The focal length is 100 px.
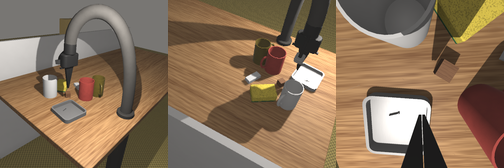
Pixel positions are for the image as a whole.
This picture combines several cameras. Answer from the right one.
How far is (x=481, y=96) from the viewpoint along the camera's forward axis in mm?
162

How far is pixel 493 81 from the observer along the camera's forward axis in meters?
0.20

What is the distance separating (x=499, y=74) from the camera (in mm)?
199

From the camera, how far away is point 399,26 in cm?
17.7

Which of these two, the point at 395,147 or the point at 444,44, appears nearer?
the point at 444,44

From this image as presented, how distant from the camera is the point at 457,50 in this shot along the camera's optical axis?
0.619 feet

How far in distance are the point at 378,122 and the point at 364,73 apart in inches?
4.45

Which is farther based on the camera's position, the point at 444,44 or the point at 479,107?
the point at 444,44

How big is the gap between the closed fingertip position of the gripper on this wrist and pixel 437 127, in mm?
129

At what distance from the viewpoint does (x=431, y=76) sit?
0.666ft

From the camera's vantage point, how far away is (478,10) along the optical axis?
140 mm

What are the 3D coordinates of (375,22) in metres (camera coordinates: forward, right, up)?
(0.138, -0.060, 0.082)

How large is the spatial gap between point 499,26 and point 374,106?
0.915 ft

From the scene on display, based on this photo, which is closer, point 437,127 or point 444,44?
point 444,44

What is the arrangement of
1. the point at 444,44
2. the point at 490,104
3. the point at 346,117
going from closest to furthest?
the point at 490,104, the point at 444,44, the point at 346,117

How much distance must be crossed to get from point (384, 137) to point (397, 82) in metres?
0.14

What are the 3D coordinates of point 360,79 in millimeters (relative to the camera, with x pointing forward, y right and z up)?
(209, -120, 9)

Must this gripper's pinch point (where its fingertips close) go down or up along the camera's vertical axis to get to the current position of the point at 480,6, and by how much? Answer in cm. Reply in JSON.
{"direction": "up", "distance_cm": 14.4}

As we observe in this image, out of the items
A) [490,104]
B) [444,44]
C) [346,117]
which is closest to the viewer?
[490,104]

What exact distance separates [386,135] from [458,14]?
27.0 cm

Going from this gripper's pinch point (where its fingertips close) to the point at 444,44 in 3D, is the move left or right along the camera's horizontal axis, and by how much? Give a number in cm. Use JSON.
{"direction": "right", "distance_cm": 4.1}

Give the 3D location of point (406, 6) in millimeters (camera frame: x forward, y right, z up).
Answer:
(169, -23, 127)

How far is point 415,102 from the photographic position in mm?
196

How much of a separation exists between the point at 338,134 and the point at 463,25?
0.34m

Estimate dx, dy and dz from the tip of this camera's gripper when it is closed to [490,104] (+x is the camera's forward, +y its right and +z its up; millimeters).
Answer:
(14, 92, 12)

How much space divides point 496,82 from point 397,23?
0.22 m

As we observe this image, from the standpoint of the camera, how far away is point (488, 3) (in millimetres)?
137
